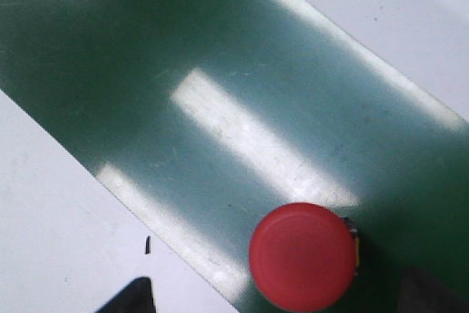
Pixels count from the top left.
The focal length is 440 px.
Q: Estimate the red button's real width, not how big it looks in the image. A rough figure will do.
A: 33 millimetres
